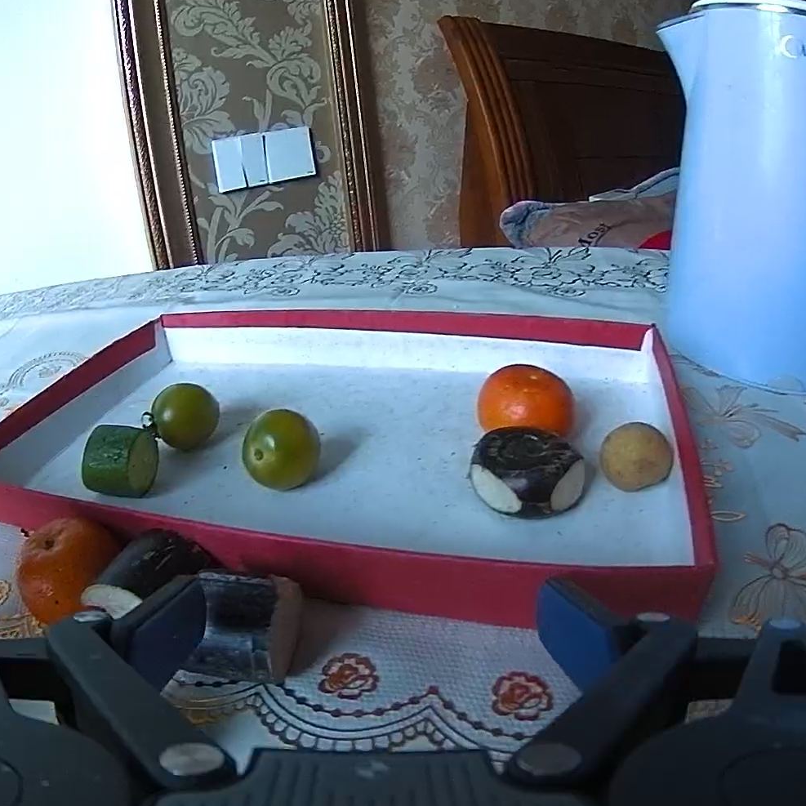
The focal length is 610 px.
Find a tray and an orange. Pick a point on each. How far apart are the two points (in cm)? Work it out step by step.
Tray: pixel (390, 525), depth ~ 23.6 cm
Orange: pixel (518, 396), depth ~ 25.2 cm
Offset across the image ~ 7.5 cm
Depth offset = 25.2 - 23.6 = 1.6 cm
Total distance = sqrt(offset across the image**2 + depth offset**2) = sqrt(7.5**2 + 1.6**2) = 7.7 cm
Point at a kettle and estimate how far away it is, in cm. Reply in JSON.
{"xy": [781, 264], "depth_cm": 27.5}
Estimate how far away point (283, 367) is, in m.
0.38
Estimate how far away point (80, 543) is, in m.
0.20
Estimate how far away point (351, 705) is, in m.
0.17
